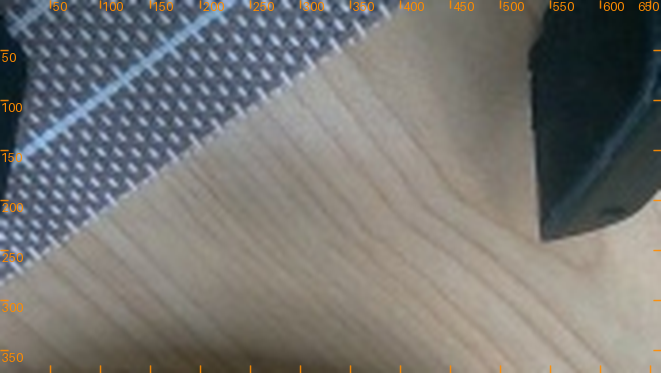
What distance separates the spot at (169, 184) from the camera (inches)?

roughly 4.5 in

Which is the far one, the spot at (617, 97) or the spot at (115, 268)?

the spot at (115, 268)

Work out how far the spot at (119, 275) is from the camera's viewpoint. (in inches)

roughly 4.8 in

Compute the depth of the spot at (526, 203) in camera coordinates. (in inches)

roughly 4.5 in

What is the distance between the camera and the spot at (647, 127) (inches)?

roughly 2.7 in

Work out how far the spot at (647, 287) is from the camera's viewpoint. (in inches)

roughly 4.7 in

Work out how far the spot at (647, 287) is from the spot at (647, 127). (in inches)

roughly 2.3 in

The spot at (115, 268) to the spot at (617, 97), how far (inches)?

roughly 3.1 in

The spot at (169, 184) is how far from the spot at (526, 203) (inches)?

roughly 1.9 in

